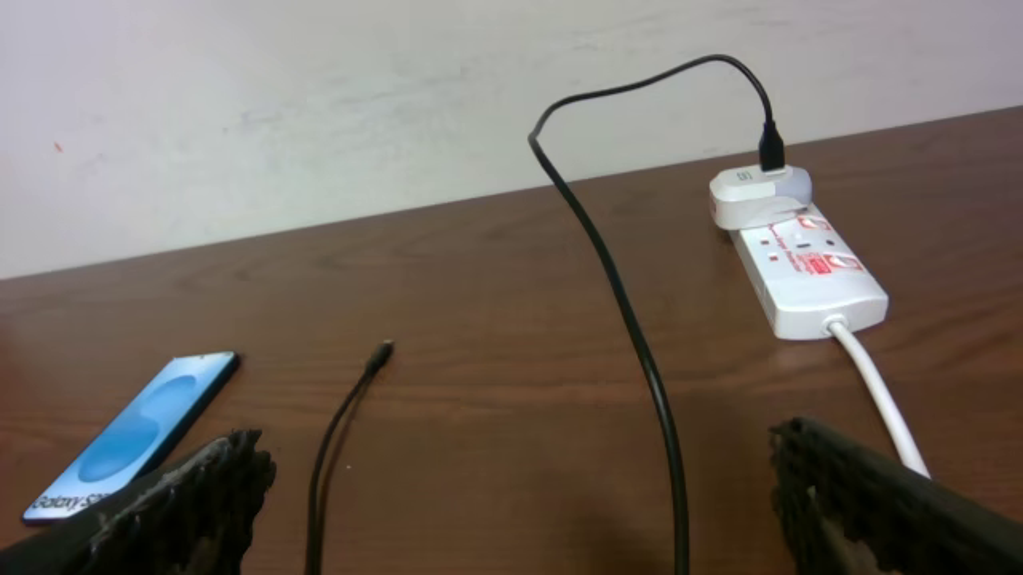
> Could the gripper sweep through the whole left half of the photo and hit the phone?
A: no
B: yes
B
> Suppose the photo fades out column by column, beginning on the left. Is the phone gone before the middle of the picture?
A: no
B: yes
B
